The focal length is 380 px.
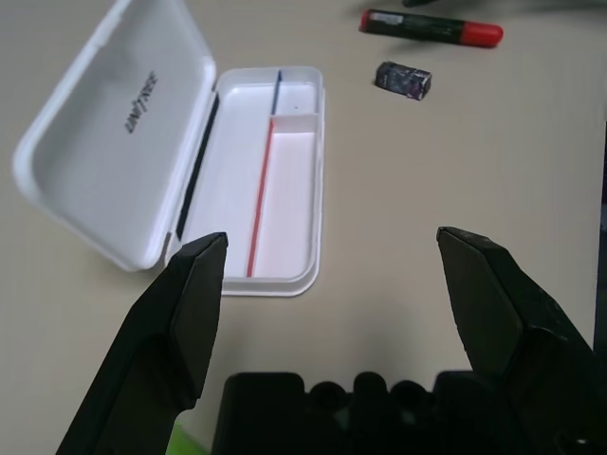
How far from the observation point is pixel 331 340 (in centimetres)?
18.2

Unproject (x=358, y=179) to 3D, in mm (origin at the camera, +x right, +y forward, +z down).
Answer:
(35, 245, -32)

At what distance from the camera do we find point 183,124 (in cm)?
26.9

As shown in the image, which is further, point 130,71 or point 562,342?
point 130,71

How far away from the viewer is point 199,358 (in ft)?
0.304

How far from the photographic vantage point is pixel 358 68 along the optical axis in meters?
0.321

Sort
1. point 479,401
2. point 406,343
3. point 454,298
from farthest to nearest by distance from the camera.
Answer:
point 406,343
point 454,298
point 479,401

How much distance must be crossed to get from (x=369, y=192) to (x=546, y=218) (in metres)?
0.105

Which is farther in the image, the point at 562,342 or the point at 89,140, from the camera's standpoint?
the point at 89,140

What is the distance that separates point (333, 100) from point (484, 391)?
26.8 cm

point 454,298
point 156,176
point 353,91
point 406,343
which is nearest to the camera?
point 454,298

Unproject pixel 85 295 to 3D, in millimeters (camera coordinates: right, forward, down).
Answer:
(-121, 206, 37)

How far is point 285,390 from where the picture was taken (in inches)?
2.67

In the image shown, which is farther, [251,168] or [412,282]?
[251,168]

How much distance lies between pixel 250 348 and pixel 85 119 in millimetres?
138

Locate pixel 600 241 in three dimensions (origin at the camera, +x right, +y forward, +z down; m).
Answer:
(0.167, 0.209, 0.007)

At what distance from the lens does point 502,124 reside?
272 mm

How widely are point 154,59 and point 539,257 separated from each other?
0.857 feet

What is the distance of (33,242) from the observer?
22.8 cm

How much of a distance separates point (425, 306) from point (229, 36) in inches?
12.25

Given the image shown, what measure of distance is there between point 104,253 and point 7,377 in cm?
7.5

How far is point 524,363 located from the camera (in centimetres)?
8.0

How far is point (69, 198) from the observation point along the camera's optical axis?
0.171 metres
